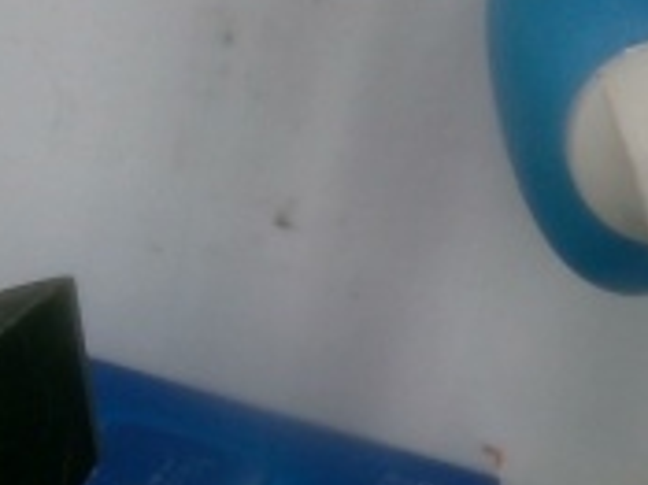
**Tell me the distance from the viewpoint to point (575, 457). Measure in centimeters. A rough figure will do.**
about 34 cm

**please estimate depth for point (268, 68)
Measure in centimeters. A rough figure will do.**
about 33 cm

**Depth to point (227, 1), please. Measure in centimeters. A rough figure will do.**
about 33 cm

**How far is it from point (268, 68) over to point (542, 194) in centimeters? A rough figure will do.**
about 19 cm

**Please tell me the depth of point (286, 383) as seen from the camera. Measure in centimeters. A rough figure will do.**
about 36 cm

